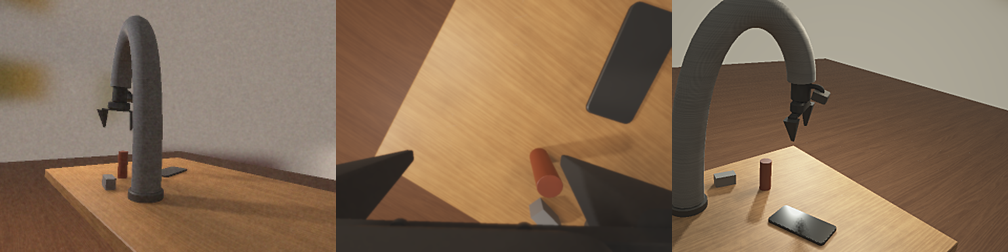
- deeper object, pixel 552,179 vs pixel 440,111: pixel 440,111
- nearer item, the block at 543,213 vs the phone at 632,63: phone
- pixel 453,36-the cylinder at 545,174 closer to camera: cylinder at 545,174
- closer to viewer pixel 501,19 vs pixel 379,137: pixel 501,19
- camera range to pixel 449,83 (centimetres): 26
